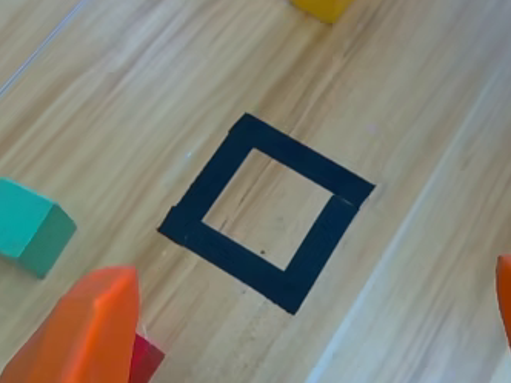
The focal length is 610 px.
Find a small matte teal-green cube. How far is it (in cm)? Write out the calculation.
Position in the image: (17, 222)
Edges: (4, 255), (39, 194)
Span in the image = √((39 − 4)² + (255 − 194)²) = 70 px
Real span ≈ 4.0 cm
Depth = focal length × real span / span in the image = 610 × 4.0 / 70 = 34.9 cm
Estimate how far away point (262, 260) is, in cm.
38.0
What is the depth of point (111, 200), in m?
0.39
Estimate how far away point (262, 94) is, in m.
0.42
